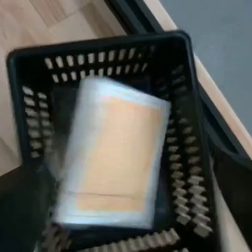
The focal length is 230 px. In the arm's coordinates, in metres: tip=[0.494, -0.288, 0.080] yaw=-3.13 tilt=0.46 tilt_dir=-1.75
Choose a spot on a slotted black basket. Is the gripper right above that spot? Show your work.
Slotted black basket: pixel (107, 66)
Going straight down, the gripper lands at: (129, 157)
Offset right in the picture ≈ -0.014 m
Offset up in the picture ≈ 0.062 m
Picture right, in the arm's axes = (cos(yaw), sin(yaw)) = (cos(-3.13), sin(-3.13)) = (-1.000, -0.012)
Picture up, in the arm's axes = (-sin(yaw), cos(yaw)) = (0.012, -1.000)
Move = offset right · picture right + offset up · picture up = -0.014 · (-1.000, -0.012) + 0.062 · (0.012, -1.000) = (0.015, -0.062) m
New position = tip + move = (0.494, -0.288) + (0.015, -0.062) = (0.509, -0.350) m
Distance to move = √(0.015² + (-0.062)²) = 0.064 m
Lined up (within 0.02 m)? 0.064 ≥ 0.02, so no
